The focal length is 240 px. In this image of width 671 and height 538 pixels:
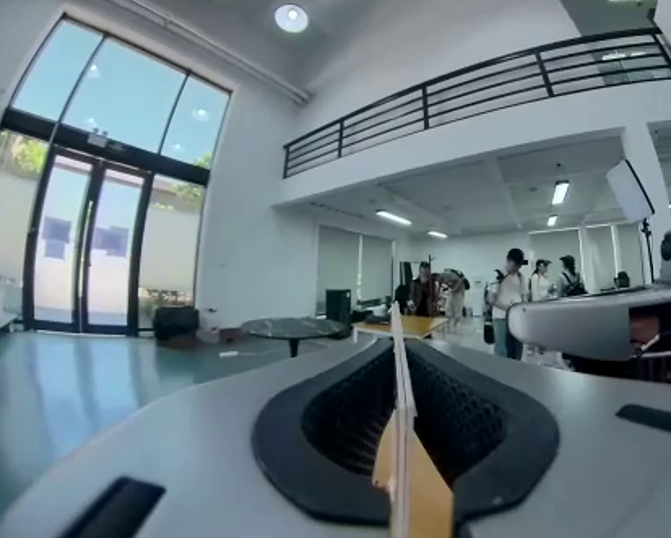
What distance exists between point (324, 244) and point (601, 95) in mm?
4973

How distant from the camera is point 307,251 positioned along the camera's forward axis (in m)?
4.872

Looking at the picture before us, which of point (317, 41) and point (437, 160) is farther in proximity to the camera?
point (317, 41)

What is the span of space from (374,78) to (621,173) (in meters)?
3.415

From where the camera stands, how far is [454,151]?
200.0 cm

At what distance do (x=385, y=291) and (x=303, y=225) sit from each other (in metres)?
3.143

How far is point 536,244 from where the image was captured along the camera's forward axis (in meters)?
4.565

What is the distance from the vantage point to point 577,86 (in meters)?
1.191

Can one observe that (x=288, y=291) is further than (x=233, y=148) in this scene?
Yes

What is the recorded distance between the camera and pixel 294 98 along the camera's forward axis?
13.490 ft

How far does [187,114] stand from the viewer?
3312 millimetres

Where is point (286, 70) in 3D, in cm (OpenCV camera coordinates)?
(-113.9, -373.5, 390.7)

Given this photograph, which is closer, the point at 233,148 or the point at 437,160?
the point at 437,160

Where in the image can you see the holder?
[398, 449]

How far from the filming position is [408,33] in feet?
8.115

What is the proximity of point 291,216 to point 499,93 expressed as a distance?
385.5cm

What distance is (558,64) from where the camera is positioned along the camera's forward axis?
125.9 cm

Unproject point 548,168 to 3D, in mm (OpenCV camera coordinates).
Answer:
(2663, -1214, 2192)
